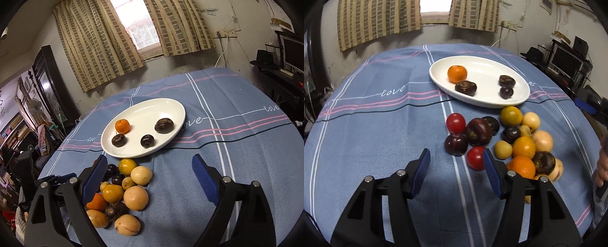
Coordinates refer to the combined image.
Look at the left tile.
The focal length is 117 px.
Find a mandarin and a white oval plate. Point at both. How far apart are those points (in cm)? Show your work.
Mandarin: at (122, 125), depth ≈ 34.1 cm
White oval plate: at (152, 114), depth ≈ 38.3 cm
Gap across the image ≈ 9.6 cm
Depth gap = 38.3 - 34.1 = 4.2 cm
Straight-line distance = √(gap across the image² + depth gap²) = √(9.6² + 4.2²) = 10.5 cm
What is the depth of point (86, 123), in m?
0.563
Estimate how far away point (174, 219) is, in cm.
12.4
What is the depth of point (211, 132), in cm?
21.4
